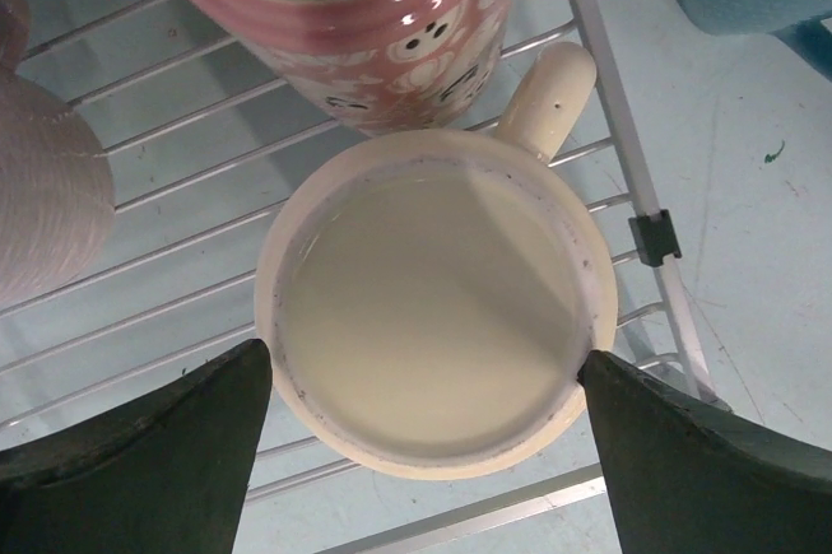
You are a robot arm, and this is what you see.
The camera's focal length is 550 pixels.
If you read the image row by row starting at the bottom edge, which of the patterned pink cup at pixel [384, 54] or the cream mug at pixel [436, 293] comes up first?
The cream mug
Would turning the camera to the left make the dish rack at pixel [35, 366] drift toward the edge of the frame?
No
